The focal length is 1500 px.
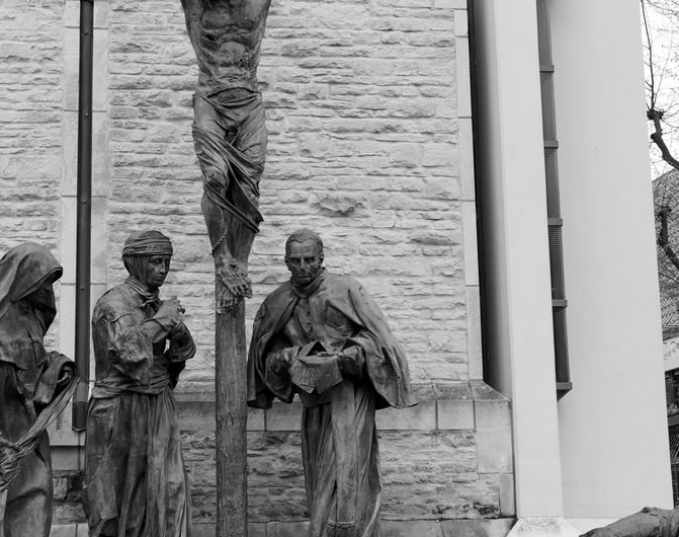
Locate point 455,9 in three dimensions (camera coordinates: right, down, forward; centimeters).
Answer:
(89, -199, 1151)

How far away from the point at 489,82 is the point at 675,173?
41.3ft

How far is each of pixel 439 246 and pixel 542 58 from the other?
6.46 ft

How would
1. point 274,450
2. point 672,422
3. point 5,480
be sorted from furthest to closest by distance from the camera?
point 672,422
point 274,450
point 5,480

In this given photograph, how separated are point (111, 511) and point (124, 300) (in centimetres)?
126

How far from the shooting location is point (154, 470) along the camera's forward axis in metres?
8.86

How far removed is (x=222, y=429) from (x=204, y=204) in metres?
1.38

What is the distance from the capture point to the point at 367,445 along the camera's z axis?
9223mm

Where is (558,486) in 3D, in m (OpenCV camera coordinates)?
(1.53, 1.53, 10.48)

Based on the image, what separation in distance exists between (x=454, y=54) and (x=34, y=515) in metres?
4.87

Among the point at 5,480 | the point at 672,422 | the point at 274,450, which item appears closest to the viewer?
the point at 5,480

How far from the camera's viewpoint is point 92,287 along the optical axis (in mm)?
10666

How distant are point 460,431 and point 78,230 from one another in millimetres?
3094

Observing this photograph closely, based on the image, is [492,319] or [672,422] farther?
[672,422]

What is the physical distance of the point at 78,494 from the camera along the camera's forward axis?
1015cm

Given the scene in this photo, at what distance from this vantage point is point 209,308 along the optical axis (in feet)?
35.2

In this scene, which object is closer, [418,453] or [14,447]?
[14,447]

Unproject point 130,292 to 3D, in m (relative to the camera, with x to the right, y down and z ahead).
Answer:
(-1.28, 0.15, 9.14)

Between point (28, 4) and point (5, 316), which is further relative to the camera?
point (28, 4)

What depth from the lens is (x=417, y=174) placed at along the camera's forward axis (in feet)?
36.6

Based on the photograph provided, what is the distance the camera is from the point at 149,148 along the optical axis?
10968 mm

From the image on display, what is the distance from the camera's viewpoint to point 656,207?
17530 mm

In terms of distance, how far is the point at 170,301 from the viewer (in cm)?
919
